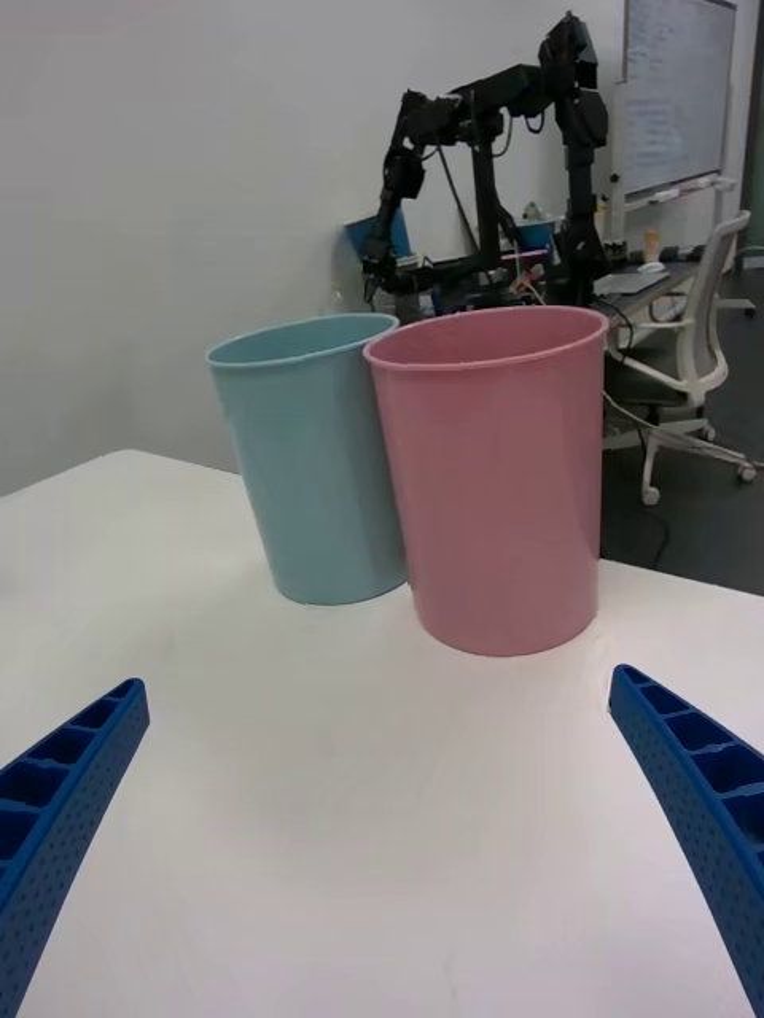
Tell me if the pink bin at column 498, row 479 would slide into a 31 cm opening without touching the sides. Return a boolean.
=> true
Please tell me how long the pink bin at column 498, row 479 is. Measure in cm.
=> about 27 cm
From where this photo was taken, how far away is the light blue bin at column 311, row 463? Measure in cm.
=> about 49 cm
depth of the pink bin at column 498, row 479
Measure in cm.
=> about 39 cm
